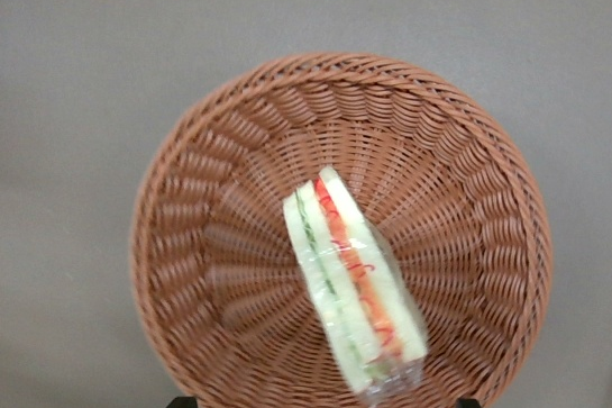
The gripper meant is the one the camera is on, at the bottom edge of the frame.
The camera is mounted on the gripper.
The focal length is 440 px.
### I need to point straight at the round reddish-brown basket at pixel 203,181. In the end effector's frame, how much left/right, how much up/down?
left 4.0 in, up 3.4 in

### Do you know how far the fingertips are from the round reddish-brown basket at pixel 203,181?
8.6 in

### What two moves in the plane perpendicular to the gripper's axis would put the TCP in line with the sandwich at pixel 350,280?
right 0.2 in, up 1.0 in

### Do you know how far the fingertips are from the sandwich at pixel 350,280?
4.2 in

